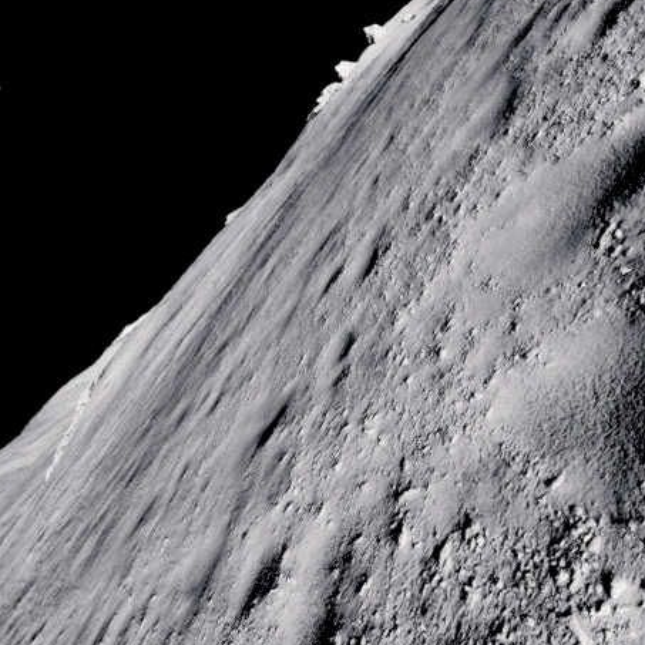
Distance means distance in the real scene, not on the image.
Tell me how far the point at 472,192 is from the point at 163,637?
17.7 ft

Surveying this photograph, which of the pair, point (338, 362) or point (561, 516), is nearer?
point (561, 516)

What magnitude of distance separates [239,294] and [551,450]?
38.9 feet

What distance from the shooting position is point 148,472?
9.45 m

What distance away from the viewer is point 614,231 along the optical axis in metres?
2.76

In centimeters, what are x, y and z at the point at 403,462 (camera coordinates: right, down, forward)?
(54, 95, 308)

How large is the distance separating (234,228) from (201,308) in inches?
777

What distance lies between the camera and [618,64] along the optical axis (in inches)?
148

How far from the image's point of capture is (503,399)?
8.86 feet

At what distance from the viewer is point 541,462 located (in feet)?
7.44

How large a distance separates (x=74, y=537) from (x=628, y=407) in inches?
563

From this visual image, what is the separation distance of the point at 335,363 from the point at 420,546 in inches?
98.1

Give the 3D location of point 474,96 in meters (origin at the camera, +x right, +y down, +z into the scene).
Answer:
(2.00, -2.99, 6.17)

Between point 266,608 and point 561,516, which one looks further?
point 266,608

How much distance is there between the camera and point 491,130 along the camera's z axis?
5.03 metres

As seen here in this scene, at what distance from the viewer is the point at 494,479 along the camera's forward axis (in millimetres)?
2428

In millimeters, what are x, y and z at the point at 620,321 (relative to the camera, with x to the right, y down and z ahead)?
(1513, -5, 2381)

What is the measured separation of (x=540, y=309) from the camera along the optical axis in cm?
288

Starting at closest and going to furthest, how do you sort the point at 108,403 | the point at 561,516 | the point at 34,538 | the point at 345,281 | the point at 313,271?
the point at 561,516
the point at 345,281
the point at 313,271
the point at 34,538
the point at 108,403

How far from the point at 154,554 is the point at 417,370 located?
16.1 ft

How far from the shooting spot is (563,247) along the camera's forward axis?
3.04 metres

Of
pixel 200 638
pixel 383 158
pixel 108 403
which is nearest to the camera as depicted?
pixel 200 638

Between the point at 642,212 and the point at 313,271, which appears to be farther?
the point at 313,271
